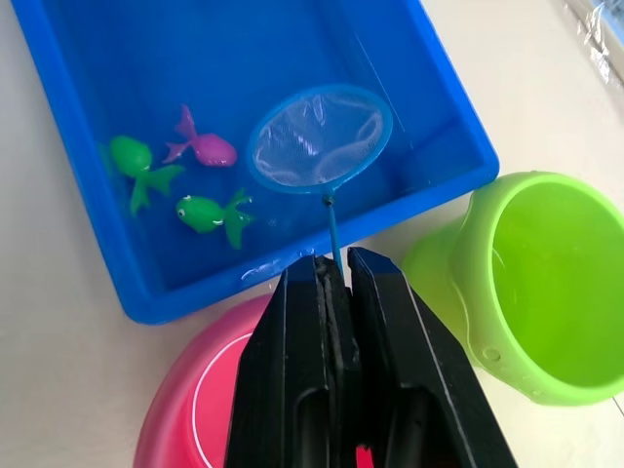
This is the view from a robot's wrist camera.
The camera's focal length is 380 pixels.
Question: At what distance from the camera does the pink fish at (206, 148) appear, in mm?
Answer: In this image, the depth of the pink fish at (206, 148) is roughly 210 millimetres.

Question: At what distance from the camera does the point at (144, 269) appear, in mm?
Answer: In this image, the depth of the point at (144, 269) is roughly 163 millimetres.

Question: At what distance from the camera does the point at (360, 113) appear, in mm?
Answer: In this image, the depth of the point at (360, 113) is roughly 193 millimetres.

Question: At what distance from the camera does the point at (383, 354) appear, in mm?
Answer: In this image, the depth of the point at (383, 354) is roughly 61 millimetres.

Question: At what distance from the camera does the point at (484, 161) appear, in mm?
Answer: In this image, the depth of the point at (484, 161) is roughly 204 millimetres.

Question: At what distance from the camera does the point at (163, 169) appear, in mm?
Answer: In this image, the depth of the point at (163, 169) is roughly 206 millimetres.

